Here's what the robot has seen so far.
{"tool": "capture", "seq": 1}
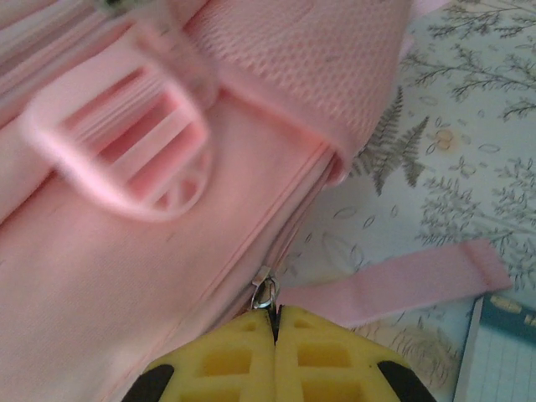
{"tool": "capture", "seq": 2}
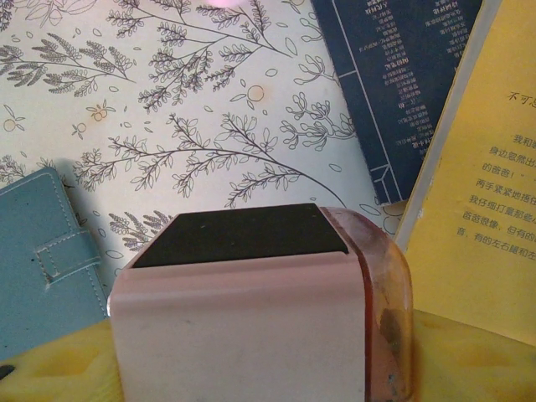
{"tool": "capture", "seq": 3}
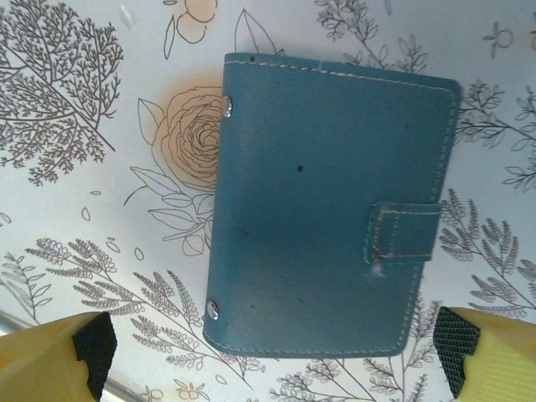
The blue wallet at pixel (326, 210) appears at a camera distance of 11.1 cm.
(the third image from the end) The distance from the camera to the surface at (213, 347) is 7.0 cm.
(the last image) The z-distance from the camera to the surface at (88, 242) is 12.7 cm.
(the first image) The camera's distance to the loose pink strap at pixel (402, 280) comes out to 16.3 cm.
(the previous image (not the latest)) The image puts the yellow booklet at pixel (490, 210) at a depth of 13.5 cm.
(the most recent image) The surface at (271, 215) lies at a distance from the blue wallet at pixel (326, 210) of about 1.9 cm.
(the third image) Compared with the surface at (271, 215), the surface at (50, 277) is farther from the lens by 2.1 cm.
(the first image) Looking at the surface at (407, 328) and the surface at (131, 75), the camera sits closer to the surface at (131, 75).
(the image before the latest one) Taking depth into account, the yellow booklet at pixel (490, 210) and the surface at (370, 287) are 10.4 cm apart.
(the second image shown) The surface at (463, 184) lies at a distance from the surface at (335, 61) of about 8.5 cm.
